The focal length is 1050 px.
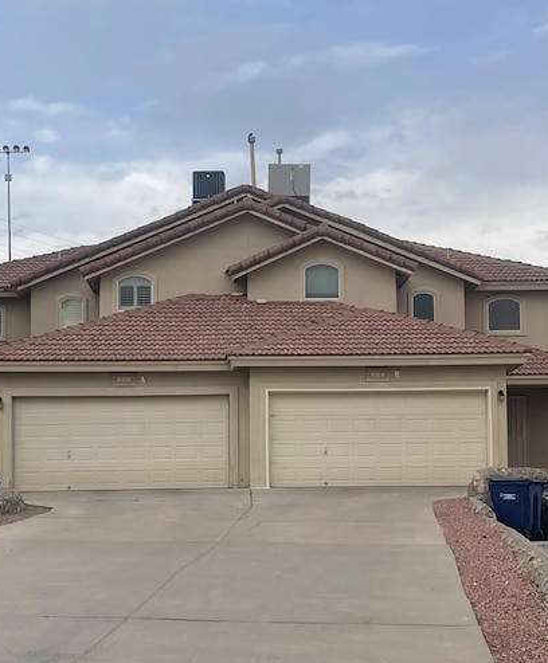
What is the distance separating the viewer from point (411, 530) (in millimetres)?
14353

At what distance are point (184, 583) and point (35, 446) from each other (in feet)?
42.2

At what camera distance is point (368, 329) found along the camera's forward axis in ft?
77.8

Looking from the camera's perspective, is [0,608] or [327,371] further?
[327,371]

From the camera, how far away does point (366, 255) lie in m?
26.6

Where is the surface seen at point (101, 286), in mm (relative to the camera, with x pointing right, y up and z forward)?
(-4586, 1194, 27737)

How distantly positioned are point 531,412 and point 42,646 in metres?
24.0

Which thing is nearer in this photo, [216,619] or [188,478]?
[216,619]

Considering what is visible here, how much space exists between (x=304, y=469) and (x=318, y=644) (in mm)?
14581

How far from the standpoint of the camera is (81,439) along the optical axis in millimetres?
22395

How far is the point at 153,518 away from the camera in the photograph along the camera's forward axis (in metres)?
15.9

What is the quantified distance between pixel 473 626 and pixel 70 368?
15095 millimetres

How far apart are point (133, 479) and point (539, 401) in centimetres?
1296

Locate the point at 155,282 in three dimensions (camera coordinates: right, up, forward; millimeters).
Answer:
(-3150, 1297, 27676)

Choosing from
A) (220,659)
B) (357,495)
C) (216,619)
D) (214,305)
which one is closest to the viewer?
(220,659)

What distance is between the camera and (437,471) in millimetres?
22355

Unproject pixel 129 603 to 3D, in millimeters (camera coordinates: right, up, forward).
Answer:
(-1264, -2382, 9130)

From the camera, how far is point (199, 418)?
22.8m

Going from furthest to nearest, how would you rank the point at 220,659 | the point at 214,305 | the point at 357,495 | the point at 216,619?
1. the point at 214,305
2. the point at 357,495
3. the point at 216,619
4. the point at 220,659

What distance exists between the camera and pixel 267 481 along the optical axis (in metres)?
22.0

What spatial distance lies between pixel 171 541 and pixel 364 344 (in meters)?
10.3

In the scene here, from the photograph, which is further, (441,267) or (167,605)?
(441,267)

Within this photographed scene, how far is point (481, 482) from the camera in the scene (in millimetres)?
18796
